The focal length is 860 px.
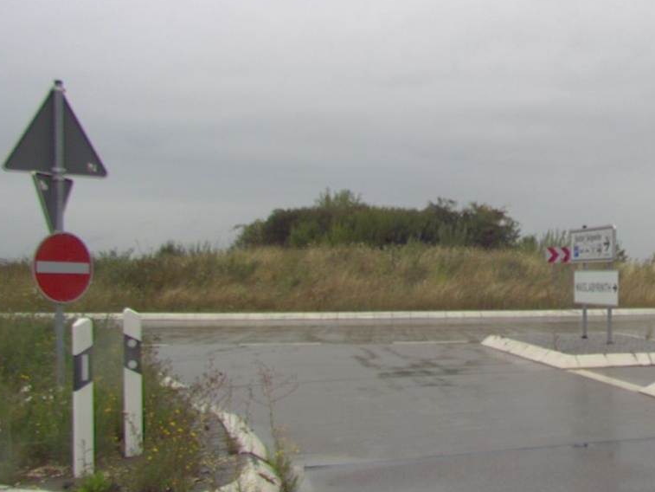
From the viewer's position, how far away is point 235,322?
2459 centimetres

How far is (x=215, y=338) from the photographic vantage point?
2745 cm

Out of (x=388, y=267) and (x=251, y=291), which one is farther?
(x=388, y=267)

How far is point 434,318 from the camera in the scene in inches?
949

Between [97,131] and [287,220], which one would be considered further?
[287,220]

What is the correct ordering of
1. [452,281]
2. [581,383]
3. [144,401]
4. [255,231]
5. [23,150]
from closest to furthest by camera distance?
[144,401] → [23,150] → [581,383] → [452,281] → [255,231]

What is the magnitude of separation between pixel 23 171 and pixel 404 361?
7.56 meters

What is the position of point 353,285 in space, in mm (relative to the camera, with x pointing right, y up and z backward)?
(876, -1200, -27560)

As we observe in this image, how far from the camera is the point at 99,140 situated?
25.6 ft

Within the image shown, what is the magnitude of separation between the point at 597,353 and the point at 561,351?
2.11ft

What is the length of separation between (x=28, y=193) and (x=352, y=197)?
155 ft

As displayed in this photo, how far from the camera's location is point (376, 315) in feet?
79.5

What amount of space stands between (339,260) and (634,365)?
80.3 feet

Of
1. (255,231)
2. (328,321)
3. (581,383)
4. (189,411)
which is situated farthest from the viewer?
(255,231)

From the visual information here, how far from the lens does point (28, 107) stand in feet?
25.6

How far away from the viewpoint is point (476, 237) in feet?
143

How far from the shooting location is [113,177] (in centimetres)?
685

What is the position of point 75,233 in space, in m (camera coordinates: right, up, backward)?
(-2.12, 0.09, -8.13)

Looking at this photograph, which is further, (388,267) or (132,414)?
(388,267)

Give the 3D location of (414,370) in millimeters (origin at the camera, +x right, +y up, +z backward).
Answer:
(1322, -1825, -12987)

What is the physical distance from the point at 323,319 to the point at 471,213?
22176 mm

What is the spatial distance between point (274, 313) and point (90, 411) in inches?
741

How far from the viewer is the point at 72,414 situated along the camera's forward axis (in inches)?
256
